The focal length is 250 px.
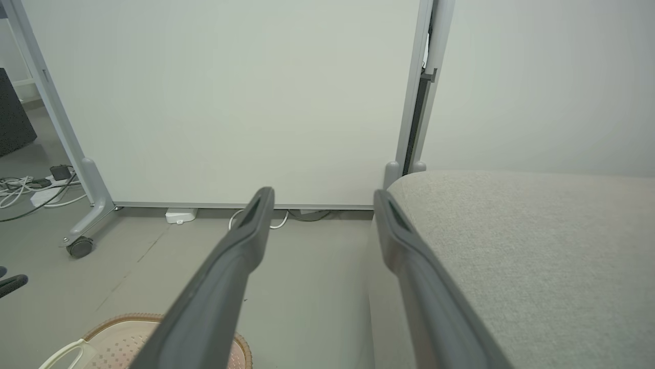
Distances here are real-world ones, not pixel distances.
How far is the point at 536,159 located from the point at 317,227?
2.297ft

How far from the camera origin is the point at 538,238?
0.924 feet

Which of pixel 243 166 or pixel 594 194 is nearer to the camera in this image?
pixel 594 194

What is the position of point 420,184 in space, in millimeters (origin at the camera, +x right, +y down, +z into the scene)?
(164, 4, 429)

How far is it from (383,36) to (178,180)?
71.9 centimetres

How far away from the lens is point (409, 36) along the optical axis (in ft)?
1.893

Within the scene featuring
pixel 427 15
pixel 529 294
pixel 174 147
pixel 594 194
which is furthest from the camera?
pixel 174 147

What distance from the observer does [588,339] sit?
7.19 inches

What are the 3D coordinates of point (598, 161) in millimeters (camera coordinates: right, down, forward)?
(826, -62, 709)

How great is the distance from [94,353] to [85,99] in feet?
2.119

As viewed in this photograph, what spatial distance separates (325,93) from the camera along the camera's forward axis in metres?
0.646

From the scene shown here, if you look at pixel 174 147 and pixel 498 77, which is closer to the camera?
pixel 498 77

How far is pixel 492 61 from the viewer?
1.941ft

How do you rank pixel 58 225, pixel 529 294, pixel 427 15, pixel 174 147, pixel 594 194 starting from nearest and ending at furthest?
pixel 529 294, pixel 594 194, pixel 427 15, pixel 174 147, pixel 58 225

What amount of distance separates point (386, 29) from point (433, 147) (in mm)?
340

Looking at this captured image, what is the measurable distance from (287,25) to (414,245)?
2.078 ft

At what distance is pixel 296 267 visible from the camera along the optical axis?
700mm

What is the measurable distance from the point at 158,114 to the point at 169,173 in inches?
7.45

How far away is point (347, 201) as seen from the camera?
2.690 ft

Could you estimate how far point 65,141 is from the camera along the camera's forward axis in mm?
714

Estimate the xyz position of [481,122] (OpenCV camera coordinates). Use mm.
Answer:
(427, -164, 672)

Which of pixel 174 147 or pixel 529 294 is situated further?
pixel 174 147

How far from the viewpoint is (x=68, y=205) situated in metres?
0.949
